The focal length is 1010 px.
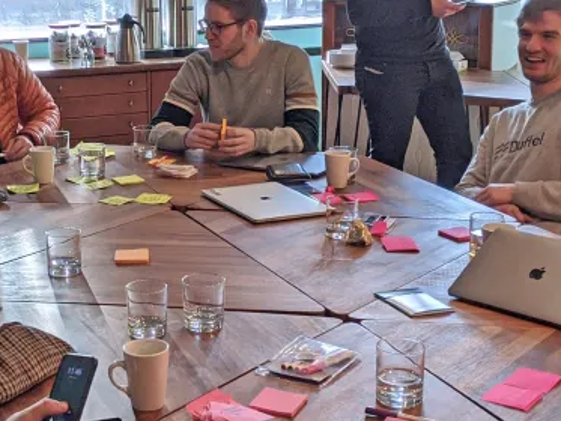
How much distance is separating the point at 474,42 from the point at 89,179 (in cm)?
265

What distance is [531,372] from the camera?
1.78 metres

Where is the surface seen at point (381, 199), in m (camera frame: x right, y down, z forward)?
(0.27, -0.03, 2.76)

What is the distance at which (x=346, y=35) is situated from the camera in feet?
16.8

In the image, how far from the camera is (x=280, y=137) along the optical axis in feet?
10.6

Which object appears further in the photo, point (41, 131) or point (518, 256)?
point (41, 131)

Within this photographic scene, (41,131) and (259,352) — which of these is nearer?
(259,352)

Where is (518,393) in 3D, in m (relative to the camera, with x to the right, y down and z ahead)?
(0.38, 0.29, 1.70)

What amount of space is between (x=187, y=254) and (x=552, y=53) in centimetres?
125

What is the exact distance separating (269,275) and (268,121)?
4.29 ft

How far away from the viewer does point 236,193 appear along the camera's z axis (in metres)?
2.78

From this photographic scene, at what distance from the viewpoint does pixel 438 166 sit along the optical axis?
171 inches

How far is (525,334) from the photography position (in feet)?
6.38

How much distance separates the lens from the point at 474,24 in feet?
16.3

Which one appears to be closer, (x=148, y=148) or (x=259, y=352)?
(x=259, y=352)

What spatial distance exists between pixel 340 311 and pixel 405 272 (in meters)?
0.27

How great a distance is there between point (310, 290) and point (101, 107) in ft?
9.28

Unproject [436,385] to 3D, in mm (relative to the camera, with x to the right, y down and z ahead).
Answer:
(260, 291, 1741)

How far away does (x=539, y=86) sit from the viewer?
9.64 ft

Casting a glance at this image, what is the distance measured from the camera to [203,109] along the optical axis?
3.48 m

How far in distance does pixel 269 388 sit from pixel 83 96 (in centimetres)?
322

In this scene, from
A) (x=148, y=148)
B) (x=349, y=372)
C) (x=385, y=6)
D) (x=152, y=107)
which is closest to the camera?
(x=349, y=372)

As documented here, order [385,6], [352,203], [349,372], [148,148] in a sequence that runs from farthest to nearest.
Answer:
[385,6]
[148,148]
[352,203]
[349,372]
